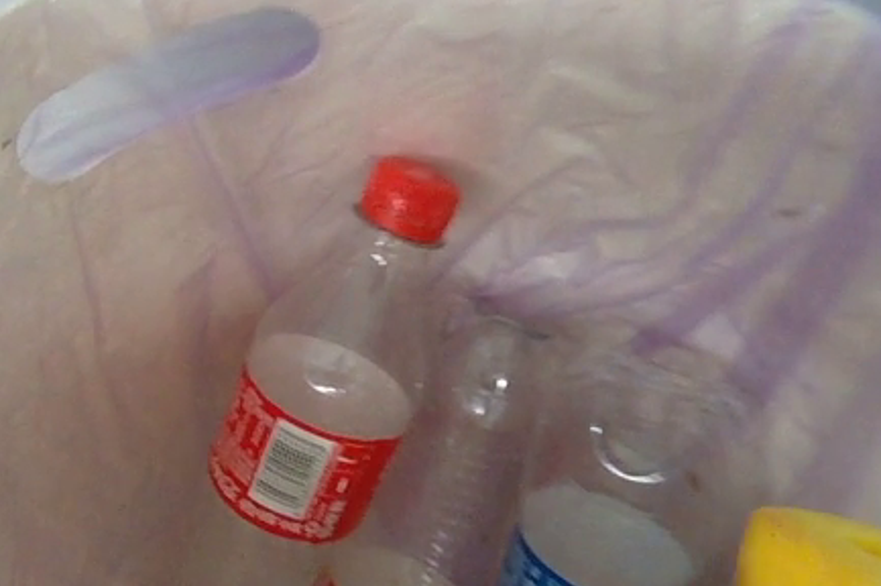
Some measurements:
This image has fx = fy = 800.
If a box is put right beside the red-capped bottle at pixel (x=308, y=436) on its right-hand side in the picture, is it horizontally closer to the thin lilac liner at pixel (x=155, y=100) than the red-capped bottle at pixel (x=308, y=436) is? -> No.
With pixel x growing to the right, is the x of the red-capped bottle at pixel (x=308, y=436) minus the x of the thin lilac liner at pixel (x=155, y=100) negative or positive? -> Positive.
